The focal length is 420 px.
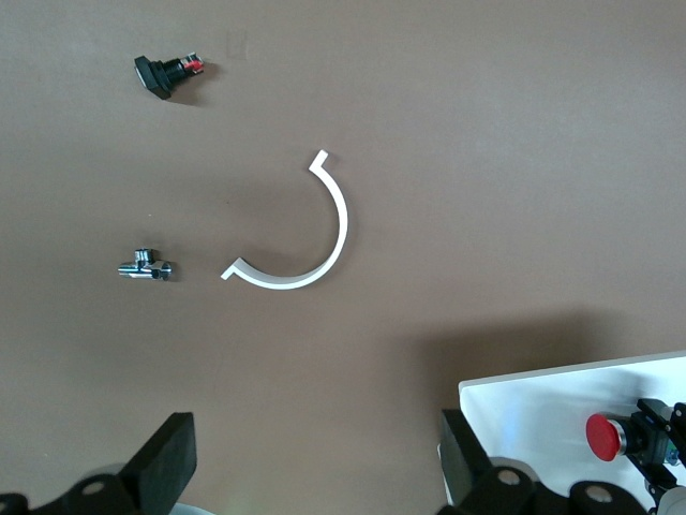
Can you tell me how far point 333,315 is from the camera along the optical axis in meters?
0.52

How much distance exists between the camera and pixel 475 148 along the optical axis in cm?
45.9

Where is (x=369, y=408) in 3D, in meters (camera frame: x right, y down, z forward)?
(0.031, 0.195, 0.556)

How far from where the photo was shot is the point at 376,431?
565 mm

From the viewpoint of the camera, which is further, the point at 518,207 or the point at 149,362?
the point at 149,362

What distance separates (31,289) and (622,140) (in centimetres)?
73.9

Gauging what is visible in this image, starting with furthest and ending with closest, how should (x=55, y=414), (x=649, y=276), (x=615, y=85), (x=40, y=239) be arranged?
(x=55, y=414), (x=40, y=239), (x=649, y=276), (x=615, y=85)

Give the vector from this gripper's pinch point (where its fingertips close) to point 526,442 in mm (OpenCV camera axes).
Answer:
(178, 105, 219)

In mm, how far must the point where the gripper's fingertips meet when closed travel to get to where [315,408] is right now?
420

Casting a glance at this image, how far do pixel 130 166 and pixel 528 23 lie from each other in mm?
468

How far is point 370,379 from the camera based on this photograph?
0.54 meters

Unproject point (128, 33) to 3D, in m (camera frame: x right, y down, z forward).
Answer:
(-0.239, -0.250, 0.451)

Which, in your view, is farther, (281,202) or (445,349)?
(445,349)

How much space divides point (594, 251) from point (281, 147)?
381 millimetres

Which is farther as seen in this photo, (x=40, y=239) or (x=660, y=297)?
(x=40, y=239)

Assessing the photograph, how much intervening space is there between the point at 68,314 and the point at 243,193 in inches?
11.72

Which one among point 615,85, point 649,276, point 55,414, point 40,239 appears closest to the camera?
point 615,85

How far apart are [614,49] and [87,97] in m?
0.58

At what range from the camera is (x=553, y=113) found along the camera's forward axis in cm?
44.4

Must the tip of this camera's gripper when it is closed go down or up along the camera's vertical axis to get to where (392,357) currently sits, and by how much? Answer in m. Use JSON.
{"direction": "down", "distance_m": 0.060}

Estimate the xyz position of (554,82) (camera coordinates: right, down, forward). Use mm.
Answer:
(220, -190, 436)

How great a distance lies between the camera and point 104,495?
10.1 centimetres

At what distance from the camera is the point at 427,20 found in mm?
429

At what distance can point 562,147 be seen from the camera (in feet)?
1.48

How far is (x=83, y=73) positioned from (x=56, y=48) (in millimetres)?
36

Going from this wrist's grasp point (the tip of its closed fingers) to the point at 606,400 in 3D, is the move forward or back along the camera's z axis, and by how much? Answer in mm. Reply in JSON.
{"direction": "forward", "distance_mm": 202}

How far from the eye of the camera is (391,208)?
483mm
